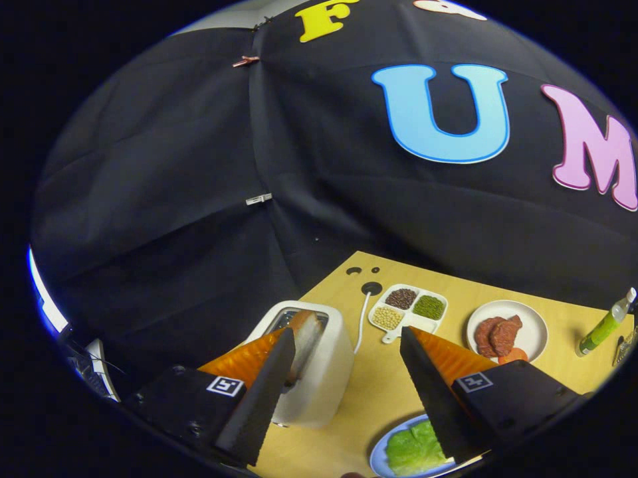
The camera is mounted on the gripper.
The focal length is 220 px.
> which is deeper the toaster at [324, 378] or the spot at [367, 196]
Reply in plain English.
The spot at [367, 196] is more distant.
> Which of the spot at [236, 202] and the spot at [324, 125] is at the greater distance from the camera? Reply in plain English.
It would be the spot at [236, 202].
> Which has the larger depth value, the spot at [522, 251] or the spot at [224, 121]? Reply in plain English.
My answer is the spot at [224, 121].
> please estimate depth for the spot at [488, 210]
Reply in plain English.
Somewhere near 40.4 centimeters.
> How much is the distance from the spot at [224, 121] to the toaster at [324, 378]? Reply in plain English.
That's roughly 87.8 centimeters.
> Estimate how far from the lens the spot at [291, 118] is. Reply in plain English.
Estimated at 64.9 centimeters.
